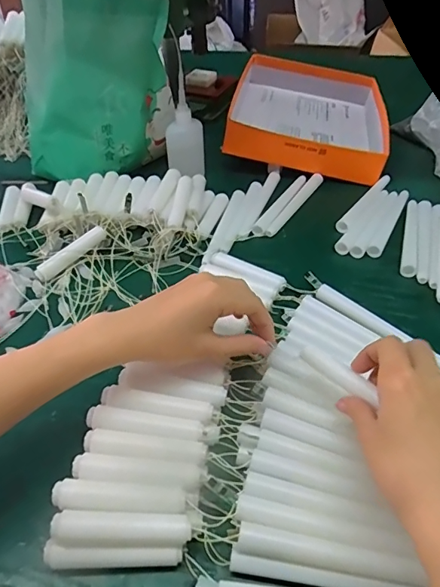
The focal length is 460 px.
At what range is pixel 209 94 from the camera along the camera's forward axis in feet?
2.78

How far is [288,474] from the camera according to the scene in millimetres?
328

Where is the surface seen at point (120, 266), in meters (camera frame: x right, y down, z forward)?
(-0.115, -0.031, 0.537)

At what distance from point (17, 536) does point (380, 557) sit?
9.77 inches

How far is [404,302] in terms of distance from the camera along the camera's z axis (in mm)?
484

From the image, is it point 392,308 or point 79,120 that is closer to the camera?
point 392,308

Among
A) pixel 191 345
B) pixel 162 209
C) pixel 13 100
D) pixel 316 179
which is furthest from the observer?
pixel 13 100

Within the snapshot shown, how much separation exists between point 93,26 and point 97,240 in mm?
242

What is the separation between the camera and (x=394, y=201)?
0.61 m

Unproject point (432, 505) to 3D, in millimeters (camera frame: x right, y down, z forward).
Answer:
(108, 107, 233)

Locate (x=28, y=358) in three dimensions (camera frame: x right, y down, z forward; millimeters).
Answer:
(-131, 45, 316)

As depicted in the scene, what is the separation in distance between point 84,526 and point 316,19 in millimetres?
2312

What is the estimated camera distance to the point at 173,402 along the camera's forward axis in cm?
36.8

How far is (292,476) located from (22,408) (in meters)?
0.19

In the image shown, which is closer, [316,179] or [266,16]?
[316,179]

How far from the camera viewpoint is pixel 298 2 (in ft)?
6.81

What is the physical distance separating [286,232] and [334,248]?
6.5 centimetres

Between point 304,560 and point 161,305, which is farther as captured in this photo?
point 161,305

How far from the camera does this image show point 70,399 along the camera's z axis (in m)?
0.41

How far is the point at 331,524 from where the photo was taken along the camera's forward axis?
0.30 m

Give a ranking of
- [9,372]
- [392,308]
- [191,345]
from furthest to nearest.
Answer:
[392,308]
[191,345]
[9,372]

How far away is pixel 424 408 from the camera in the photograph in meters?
0.26

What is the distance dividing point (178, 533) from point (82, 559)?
64 millimetres
